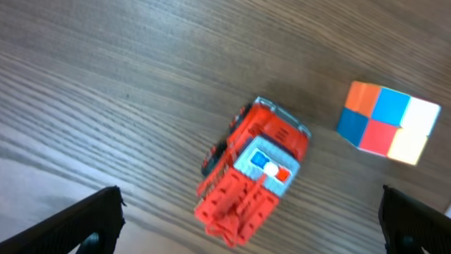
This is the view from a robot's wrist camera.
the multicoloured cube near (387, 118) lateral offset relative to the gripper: 10 cm to the right
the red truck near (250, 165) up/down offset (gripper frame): 4 cm down
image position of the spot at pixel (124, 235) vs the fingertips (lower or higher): lower
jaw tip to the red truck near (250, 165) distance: 9 cm
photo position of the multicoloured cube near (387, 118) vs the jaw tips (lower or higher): higher
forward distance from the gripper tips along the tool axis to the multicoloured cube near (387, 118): 10 cm
